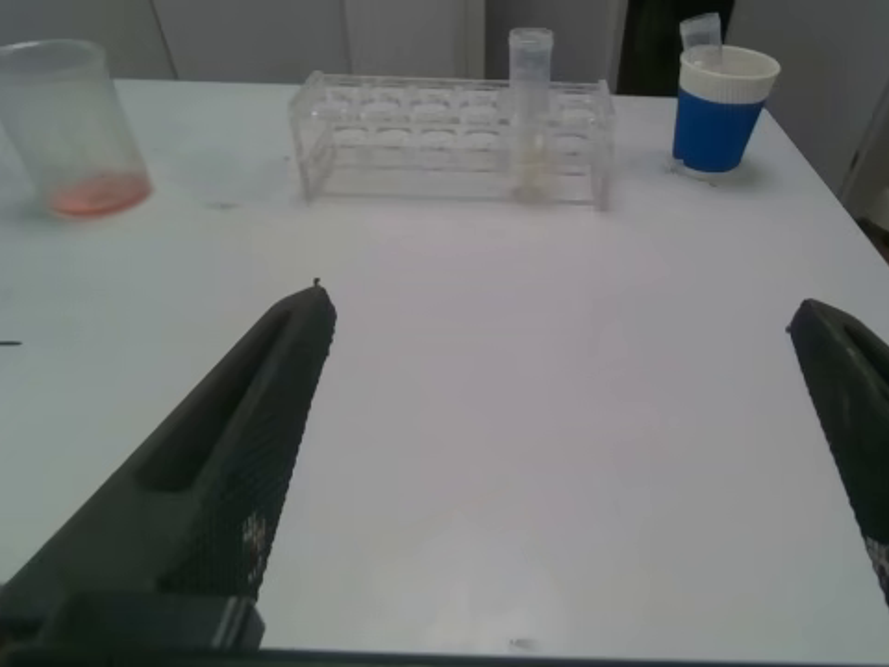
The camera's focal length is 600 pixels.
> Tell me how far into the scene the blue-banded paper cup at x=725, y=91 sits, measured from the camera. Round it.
0.46 m from the camera.
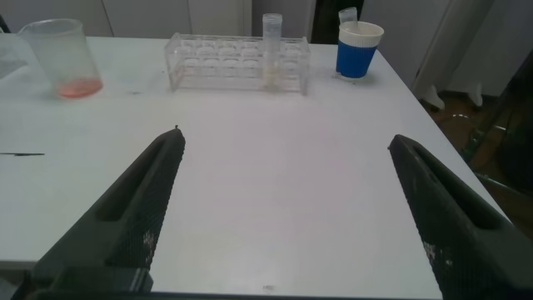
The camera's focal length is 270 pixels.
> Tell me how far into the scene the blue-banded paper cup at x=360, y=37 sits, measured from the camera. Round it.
0.46 m from the camera.
